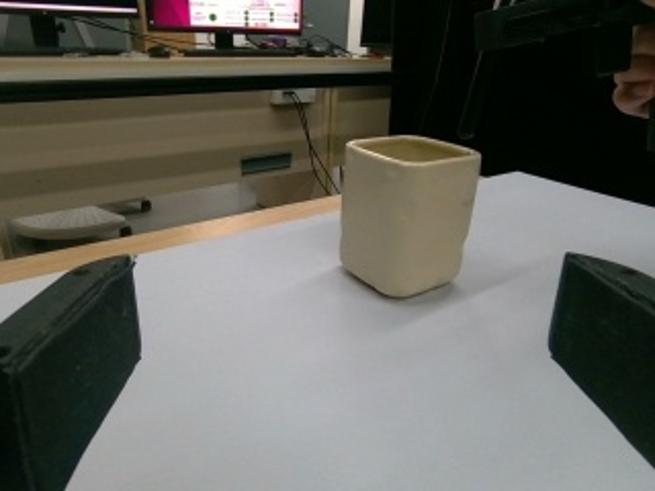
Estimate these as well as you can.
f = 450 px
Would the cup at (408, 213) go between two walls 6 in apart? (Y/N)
Y

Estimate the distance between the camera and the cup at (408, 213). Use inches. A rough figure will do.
12

